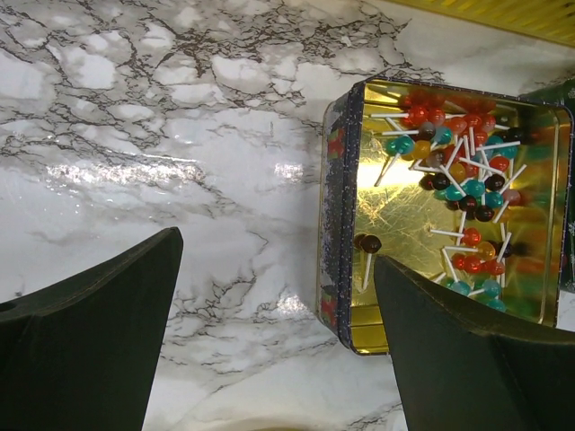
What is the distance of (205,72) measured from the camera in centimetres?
23.4

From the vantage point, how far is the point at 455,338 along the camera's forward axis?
0.078 metres

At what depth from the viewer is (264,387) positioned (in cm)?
25.9

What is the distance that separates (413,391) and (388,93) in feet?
0.646

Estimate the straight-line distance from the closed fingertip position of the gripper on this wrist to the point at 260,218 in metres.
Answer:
0.104

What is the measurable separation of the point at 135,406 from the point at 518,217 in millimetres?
304

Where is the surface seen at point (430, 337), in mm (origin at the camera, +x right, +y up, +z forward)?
(37, -31, 92)

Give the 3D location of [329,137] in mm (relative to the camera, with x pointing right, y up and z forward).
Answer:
(27, 57, 245)

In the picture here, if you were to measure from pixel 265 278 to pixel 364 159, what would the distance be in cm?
11.4

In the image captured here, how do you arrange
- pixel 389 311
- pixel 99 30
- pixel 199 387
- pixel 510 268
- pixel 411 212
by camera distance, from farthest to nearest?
pixel 510 268 → pixel 411 212 → pixel 199 387 → pixel 99 30 → pixel 389 311

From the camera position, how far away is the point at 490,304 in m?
0.289

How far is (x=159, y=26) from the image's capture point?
225 mm

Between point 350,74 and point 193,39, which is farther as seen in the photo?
point 350,74

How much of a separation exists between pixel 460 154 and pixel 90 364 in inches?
10.68

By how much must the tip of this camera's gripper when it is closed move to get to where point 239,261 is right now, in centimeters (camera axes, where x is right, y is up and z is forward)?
(-2.9, -1.1, 9.9)

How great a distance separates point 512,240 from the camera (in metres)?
0.294

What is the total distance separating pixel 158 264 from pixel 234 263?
11.8 cm

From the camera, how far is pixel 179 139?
23.3 cm

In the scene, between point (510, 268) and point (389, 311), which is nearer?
point (389, 311)

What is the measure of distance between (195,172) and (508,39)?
0.283 metres

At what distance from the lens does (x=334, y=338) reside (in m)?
0.271

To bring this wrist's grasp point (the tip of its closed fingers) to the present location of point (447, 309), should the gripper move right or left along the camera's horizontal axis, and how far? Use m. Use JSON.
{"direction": "right", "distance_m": 0.045}

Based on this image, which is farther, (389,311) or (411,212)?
(411,212)

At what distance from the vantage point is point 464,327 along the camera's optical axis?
75 mm

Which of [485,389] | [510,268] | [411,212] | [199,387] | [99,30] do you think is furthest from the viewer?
[510,268]

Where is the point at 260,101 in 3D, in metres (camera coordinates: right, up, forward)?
(-0.020, 0.083, 0.245)

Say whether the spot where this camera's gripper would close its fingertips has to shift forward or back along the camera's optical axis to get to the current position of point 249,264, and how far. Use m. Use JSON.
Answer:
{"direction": "forward", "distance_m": 0.101}
